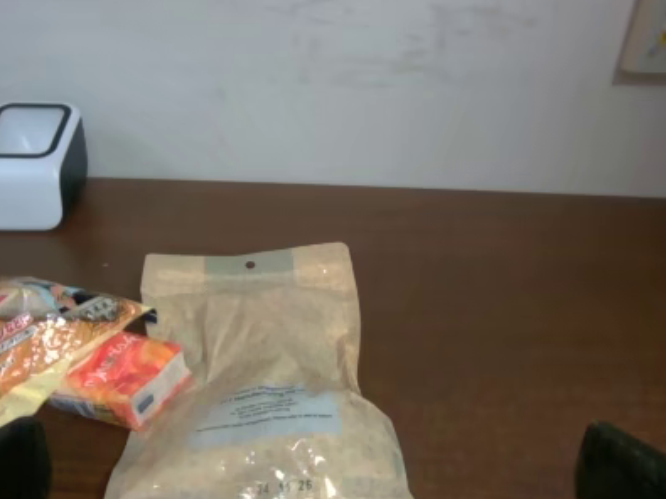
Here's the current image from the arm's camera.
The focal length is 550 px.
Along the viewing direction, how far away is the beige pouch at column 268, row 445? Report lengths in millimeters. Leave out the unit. 264
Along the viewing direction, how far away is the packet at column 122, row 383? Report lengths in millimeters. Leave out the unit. 295
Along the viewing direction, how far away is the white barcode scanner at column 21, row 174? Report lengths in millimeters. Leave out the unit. 485
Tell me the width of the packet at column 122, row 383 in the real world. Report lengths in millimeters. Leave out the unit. 56
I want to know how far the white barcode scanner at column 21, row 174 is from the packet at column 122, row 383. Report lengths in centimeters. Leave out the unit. 28.2
